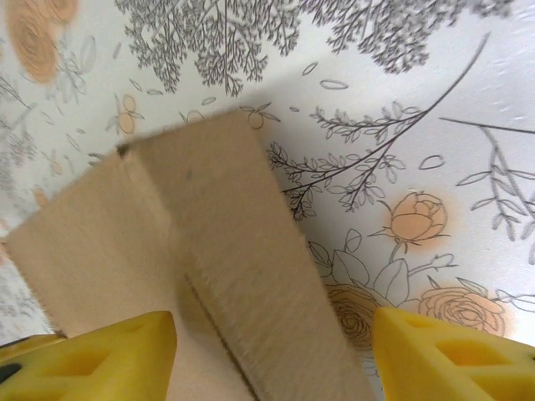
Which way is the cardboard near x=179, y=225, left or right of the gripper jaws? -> left
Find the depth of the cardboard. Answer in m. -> 0.078 meters
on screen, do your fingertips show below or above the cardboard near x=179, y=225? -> below
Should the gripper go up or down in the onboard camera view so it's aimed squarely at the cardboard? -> up
